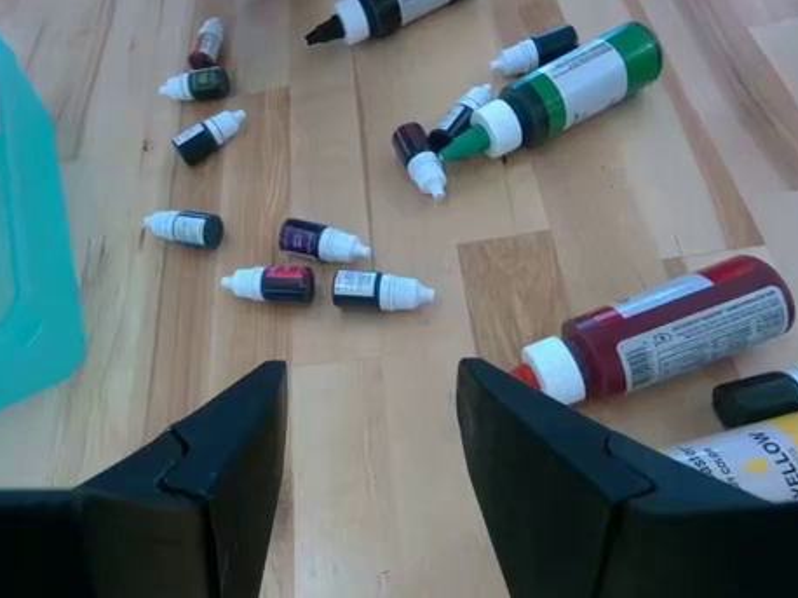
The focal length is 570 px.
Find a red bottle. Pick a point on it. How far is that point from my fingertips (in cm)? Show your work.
Where the fingertips would meet: pixel (376, 388), depth ≈ 11.0 cm
Red bottle: pixel (716, 311), depth ≈ 21.1 cm
Ahead = object depth - fingertip depth = 21.1 - 11.0 = 10.1 cm
Right of the fingertips ≈ 13.8 cm
Down from the fingertips ≈ -1.1 cm
Distance = sqrt(ahead^2 + right^2 + down^2) = sqrt(10.1^2 + 13.8^2 + (-1.1)^2) = 17.1 cm
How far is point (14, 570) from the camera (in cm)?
3.6
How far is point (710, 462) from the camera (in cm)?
18.8
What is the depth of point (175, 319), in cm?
30.8
